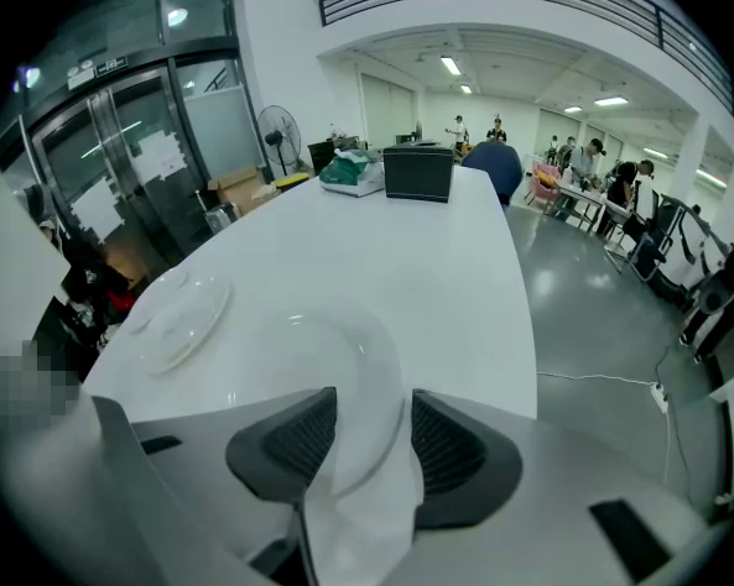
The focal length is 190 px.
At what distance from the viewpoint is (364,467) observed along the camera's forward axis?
0.09 meters

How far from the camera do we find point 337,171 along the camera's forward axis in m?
0.40

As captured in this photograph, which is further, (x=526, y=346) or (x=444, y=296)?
(x=444, y=296)

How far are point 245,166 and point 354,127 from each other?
2.10 metres

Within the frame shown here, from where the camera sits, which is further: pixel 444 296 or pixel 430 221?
pixel 430 221

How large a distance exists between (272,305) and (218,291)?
103mm

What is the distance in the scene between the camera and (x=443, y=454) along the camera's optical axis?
58 millimetres

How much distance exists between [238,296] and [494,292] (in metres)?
0.28

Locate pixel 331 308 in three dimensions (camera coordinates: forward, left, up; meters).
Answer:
(0.170, 0.033, -0.014)

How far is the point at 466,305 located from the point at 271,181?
3136mm

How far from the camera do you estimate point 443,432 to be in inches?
2.43

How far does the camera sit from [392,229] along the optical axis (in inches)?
10.27

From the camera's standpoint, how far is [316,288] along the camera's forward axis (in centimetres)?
19.1

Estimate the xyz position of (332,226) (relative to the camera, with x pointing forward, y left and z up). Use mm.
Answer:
(292, 57, 107)

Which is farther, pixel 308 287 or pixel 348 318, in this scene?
pixel 308 287

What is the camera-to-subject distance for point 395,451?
87 millimetres

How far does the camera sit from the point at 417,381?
0.12 meters

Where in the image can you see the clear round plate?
(316,361)
